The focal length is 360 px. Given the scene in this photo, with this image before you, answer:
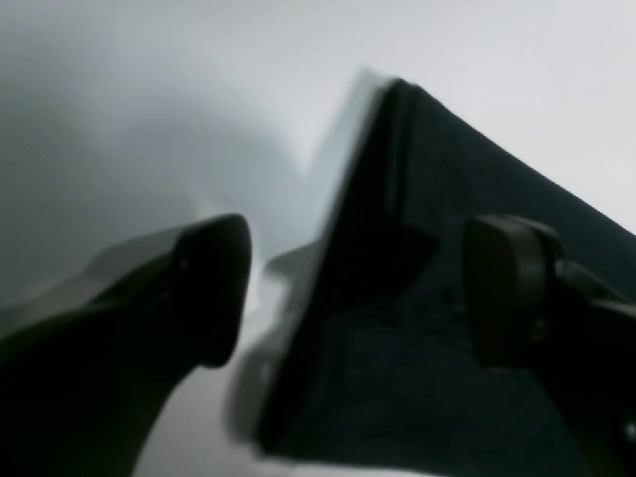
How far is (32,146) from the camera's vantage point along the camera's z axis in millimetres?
126

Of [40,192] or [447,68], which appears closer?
[40,192]

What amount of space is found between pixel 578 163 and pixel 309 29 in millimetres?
175

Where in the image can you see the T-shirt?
(448, 173)

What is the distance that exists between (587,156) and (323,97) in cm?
17.2

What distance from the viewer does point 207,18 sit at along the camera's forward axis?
0.14m

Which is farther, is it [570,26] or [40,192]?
[570,26]

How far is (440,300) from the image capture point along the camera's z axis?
15.2 cm

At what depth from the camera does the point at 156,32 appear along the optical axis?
0.451ft

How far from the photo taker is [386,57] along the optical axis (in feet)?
0.55

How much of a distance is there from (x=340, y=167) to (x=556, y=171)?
0.433ft

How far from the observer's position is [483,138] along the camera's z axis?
18.2 centimetres

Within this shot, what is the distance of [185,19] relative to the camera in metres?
0.14

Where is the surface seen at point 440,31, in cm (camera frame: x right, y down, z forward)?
(6.1, -10.4, 17.5)

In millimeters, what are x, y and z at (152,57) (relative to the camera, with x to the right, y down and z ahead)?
(-59, -65, 137)

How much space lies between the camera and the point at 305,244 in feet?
0.51

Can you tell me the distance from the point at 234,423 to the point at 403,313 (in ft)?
0.27
